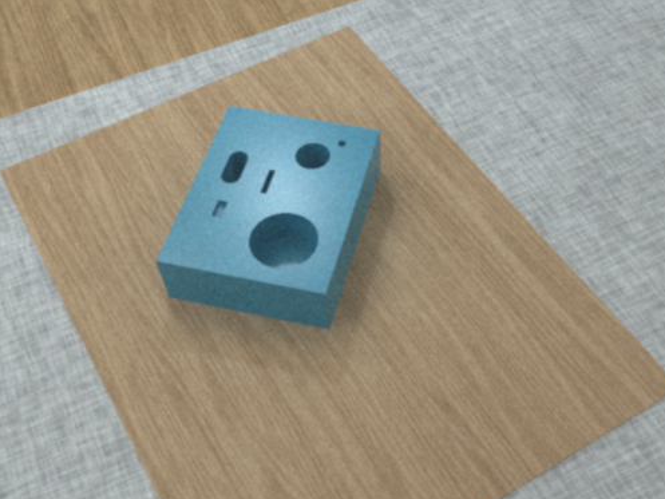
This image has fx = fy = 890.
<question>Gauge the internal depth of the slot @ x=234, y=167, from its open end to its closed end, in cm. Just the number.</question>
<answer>2.7</answer>
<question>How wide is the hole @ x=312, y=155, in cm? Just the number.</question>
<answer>2.9</answer>
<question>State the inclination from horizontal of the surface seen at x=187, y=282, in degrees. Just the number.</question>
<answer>90</answer>
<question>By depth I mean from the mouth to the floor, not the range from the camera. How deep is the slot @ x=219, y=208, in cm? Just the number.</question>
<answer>0.5</answer>
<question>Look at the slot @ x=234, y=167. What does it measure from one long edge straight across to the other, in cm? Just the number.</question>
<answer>1.6</answer>
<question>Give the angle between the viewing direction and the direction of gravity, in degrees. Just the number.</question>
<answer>37</answer>
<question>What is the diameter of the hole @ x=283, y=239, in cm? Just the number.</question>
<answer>5.3</answer>
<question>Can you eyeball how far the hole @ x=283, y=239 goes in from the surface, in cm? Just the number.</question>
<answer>3.1</answer>
